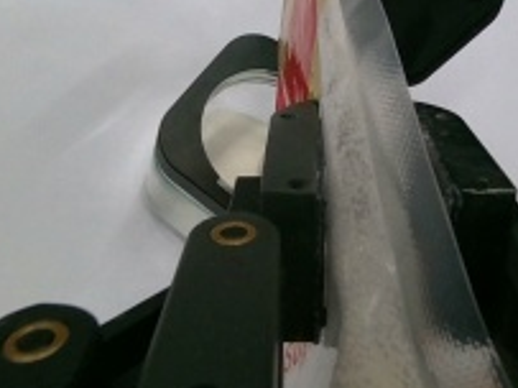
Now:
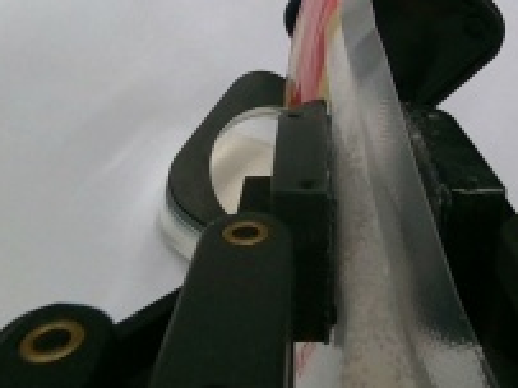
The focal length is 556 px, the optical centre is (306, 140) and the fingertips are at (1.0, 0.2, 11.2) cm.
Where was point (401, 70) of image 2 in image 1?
[402, 34]
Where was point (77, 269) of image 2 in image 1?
[63, 237]
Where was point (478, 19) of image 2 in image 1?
out of view
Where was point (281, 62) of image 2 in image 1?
[274, 23]
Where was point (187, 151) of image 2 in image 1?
[178, 109]
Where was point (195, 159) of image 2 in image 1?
[186, 116]
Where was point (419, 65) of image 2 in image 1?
[419, 28]
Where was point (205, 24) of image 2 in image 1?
out of view
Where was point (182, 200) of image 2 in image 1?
[172, 157]
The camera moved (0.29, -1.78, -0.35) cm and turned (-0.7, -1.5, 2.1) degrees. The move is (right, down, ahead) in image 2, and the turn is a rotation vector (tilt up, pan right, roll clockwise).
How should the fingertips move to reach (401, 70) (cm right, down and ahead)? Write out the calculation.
In image 1: (402, 34)
Lens distortion: small
Corrected for the turn = (402, 34) rotated by (0.7, 1.5, -2.1) degrees = (413, 23)
Parallax in y = 23 - 70 = -47 px
Pixels from centre = 23 - 140 = -117 px
Depth = (focal length × move down - pixels from centre × move ahead) / parallax = (556 × (-1.78) - (-117) × (-0.35)) / (-47) = (-989.68 - 40.95) / (-47) = -1030.63 / (-47) = 21.9 cm
Right of the camera = (x - centre x) × depth / focal length = (401 - 306) × 21.9 / 556 = 3.7 cm
Down from the camera = (y - centre y) × depth / focal length = (70 - 140) × 21.9 / 556 = -2.8 cm
From the fingertips = (right, down, depth) - fingertips = (3.7, -2.8, 21.9) - (1.0, 0.2, 11.2) = (2.7, -3.0, 10.7) cm
Between the fingers? no
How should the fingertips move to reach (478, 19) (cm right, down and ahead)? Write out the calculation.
In image 1: out of view, so can't triangulate
Depth ≈ 19.0 cm
Right of the camera = (x - centre x) × depth / focal length = (478 - 306) × 19.0 / 556 = 5.9 cm
Down from the camera = (y - centre y) × depth / focal length = (19 - 140) × 19.0 / 556 = -4.1 cm
From the fingertips = (right, down, depth) - fingertips = (5.9, -4.1, 19.0) - (1.0, 0.2, 11.2) = (4.9, -4.3, 7.8) cm
Between the fingers? no
